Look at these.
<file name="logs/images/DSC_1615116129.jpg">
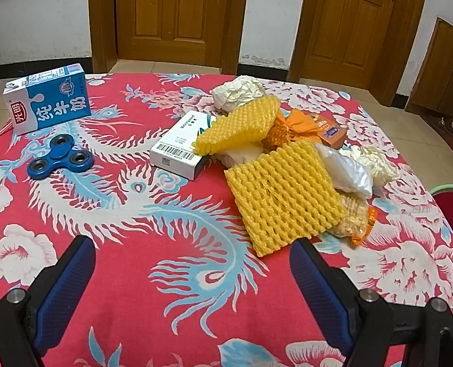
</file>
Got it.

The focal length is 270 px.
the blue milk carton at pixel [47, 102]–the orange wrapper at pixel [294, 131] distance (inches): 11.3
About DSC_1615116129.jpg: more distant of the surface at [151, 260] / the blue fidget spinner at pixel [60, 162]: blue fidget spinner at pixel [60, 162]
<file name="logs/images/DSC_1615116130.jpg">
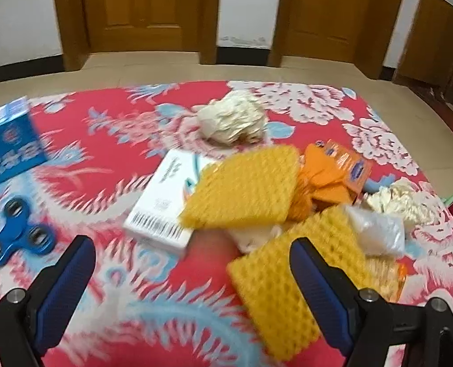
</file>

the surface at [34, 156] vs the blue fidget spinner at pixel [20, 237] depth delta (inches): 2.1
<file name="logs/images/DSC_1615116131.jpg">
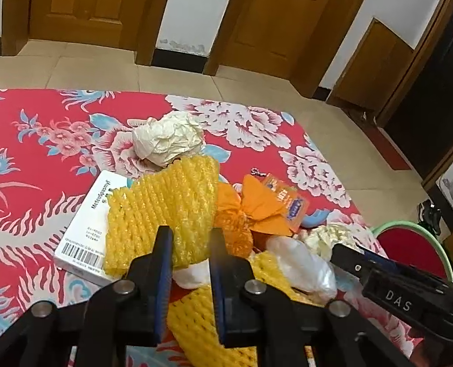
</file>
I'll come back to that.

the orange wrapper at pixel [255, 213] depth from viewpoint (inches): 7.7
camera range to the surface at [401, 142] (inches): 92.5
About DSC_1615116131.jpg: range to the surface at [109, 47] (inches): 60.8
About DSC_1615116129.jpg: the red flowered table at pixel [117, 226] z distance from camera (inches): 8.3
